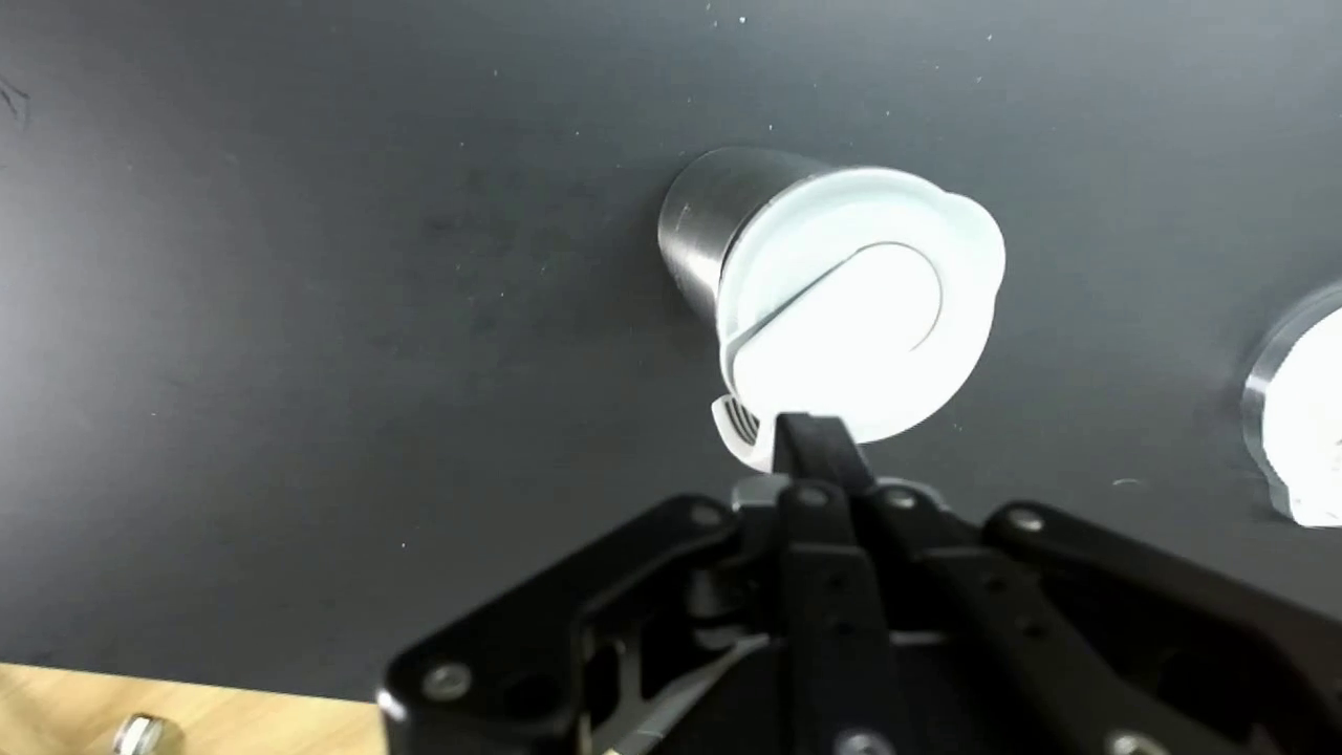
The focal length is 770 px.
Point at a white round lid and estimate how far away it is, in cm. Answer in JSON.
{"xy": [868, 258], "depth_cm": 22.7}
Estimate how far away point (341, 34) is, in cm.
41.1
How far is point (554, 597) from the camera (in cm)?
10.0
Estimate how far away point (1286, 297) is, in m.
0.51
